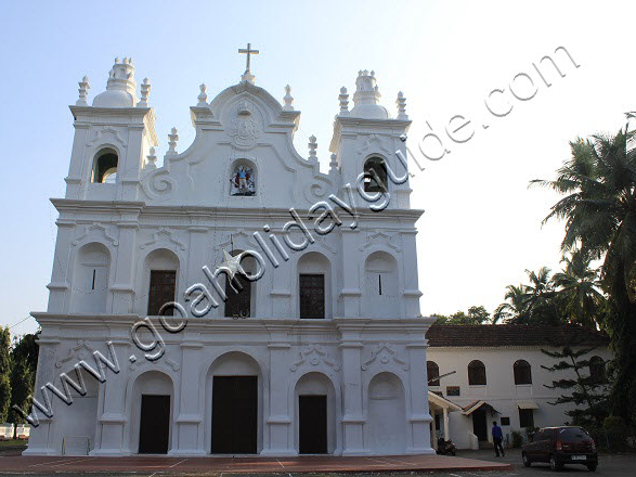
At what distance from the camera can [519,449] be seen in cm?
2955

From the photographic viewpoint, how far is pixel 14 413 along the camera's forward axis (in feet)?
142

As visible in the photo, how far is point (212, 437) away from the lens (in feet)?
64.0

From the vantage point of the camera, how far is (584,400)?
3154 cm

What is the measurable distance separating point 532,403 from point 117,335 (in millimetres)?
22671

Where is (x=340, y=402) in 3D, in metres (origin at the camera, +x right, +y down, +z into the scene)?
(0.73, 5.29, 19.70)

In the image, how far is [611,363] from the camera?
1056 inches

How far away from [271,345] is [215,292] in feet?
8.74

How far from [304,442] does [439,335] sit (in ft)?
50.1

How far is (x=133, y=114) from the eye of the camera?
22044 mm

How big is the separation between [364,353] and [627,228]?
1100 centimetres

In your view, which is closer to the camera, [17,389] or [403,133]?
[403,133]

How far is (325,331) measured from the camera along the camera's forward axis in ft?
66.7

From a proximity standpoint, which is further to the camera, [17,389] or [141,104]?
[17,389]

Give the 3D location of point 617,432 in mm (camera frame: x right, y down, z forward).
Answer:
(11541, 7466, 23694)

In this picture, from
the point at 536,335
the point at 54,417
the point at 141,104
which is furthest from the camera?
the point at 536,335

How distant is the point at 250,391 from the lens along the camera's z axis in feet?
66.3

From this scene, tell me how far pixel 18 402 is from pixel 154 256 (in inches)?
1164

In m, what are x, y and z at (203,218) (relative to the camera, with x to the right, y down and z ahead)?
(-3.99, -0.70, 21.16)

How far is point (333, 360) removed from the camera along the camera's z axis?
20162 mm

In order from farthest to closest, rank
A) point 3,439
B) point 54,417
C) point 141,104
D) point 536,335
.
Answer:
1. point 3,439
2. point 536,335
3. point 141,104
4. point 54,417

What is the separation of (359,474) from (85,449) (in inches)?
370

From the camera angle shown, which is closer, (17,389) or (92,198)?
(92,198)
